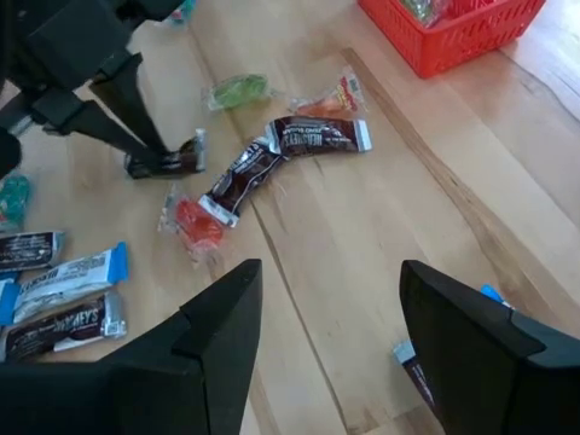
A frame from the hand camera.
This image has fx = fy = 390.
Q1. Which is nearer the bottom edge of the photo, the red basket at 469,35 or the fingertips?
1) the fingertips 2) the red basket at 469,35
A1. 1

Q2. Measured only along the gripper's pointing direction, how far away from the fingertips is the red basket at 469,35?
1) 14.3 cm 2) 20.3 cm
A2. 2

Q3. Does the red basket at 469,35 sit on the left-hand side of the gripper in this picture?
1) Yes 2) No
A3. 2

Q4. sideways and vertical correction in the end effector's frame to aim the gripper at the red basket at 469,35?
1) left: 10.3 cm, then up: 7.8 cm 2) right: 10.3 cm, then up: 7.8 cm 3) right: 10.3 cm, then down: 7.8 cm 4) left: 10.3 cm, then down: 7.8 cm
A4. 2

